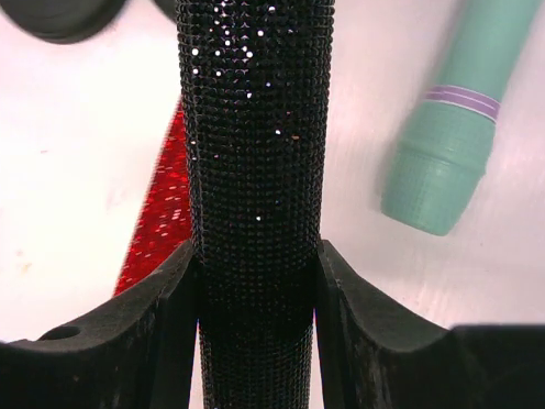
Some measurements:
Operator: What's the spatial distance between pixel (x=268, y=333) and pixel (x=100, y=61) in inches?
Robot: 9.2 inches
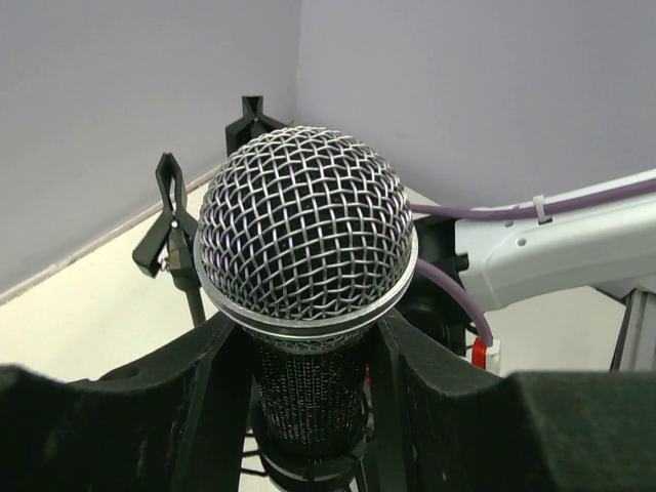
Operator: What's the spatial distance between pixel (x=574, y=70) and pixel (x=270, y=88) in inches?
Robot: 20.5 inches
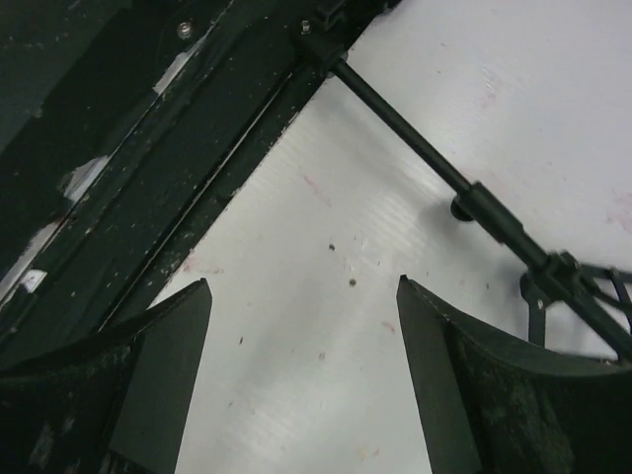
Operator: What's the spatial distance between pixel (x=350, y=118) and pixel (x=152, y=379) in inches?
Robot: 9.2 inches
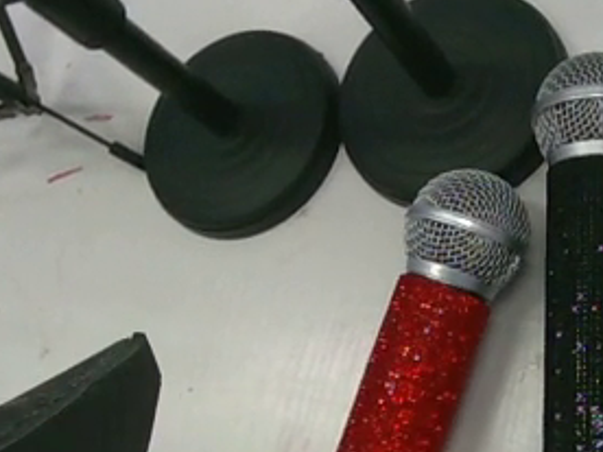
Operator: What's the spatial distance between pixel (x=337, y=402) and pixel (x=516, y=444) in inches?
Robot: 3.2 inches
